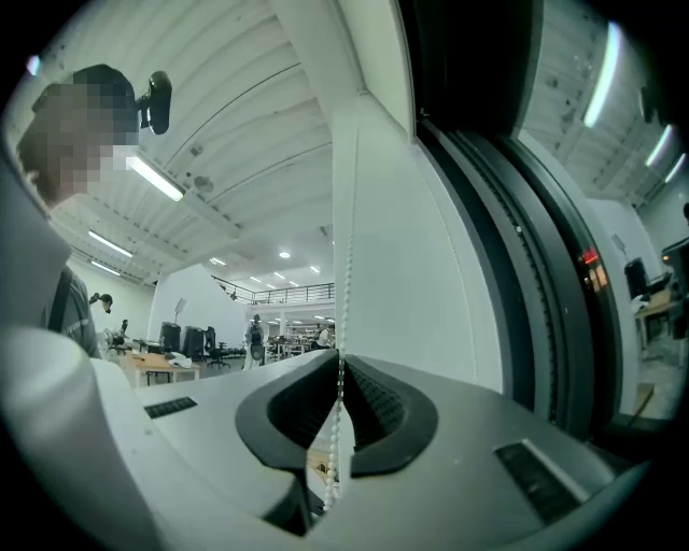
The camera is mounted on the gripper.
the point at (212, 173) range from camera: 127.2 cm.
the point at (422, 263) depth (from camera): 23.2 cm.
measured depth of the point at (404, 277): 23.6 cm.
closer one (the point at (436, 214), the point at (234, 177)): The point at (436, 214).
which farther the point at (430, 256) vs the point at (247, 225): The point at (247, 225).
Euclidean the point at (430, 256)–the point at (212, 173): 209.0 cm.
